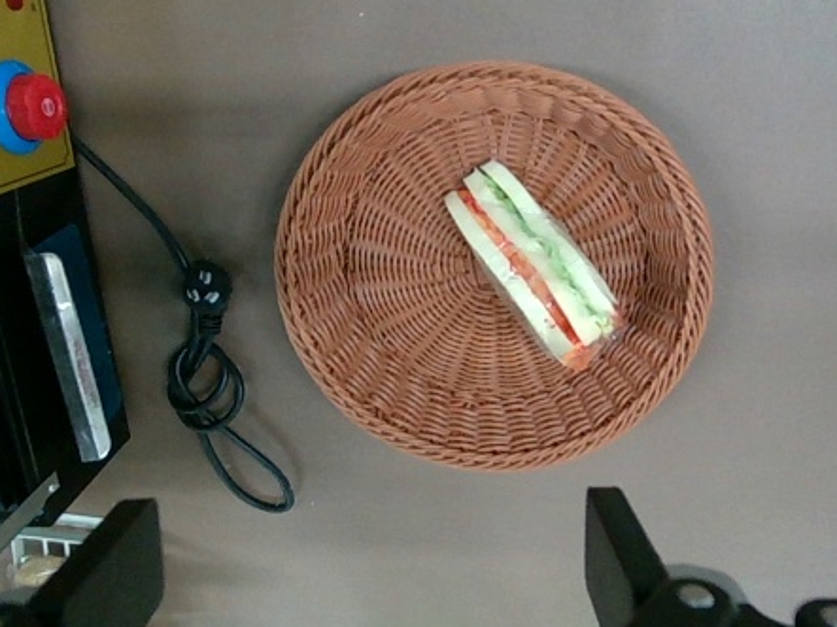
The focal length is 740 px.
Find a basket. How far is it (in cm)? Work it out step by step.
Location: (359, 357)
Edge pixels: (274, 266), (711, 266)
Size in pixels = 711 - 274 = 437 px
Actual size ~ 29.1 cm
Depth = focal length * actual size / size in pixels = 740 * 29.1 / 437 = 49.3 cm
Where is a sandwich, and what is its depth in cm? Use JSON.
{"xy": [531, 263], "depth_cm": 44.8}
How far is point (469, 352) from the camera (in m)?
0.554
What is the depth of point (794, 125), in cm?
50.1
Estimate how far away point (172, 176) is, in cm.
53.8
